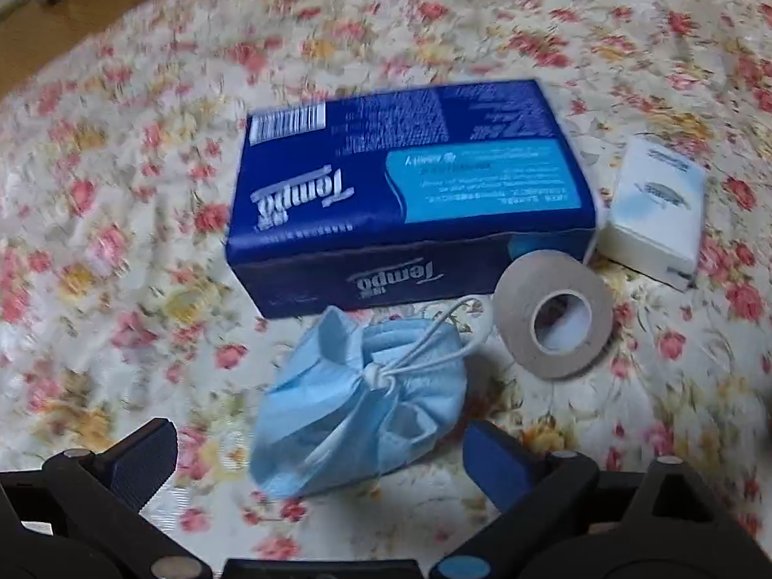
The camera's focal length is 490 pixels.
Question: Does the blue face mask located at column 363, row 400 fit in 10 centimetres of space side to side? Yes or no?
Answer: Yes.

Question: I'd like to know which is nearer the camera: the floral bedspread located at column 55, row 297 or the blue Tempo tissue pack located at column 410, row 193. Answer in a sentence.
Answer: From the camera's viewpoint, the closer of the floral bedspread located at column 55, row 297 and the blue Tempo tissue pack located at column 410, row 193 is the blue Tempo tissue pack.

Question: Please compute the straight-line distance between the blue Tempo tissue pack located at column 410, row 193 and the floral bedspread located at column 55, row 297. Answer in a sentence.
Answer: The actual distance between the blue Tempo tissue pack located at column 410, row 193 and the floral bedspread located at column 55, row 297 is close to 21.1 centimetres.

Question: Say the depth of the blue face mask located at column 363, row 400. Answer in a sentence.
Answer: The range from the camera to the blue face mask located at column 363, row 400 is 15.1 centimetres.

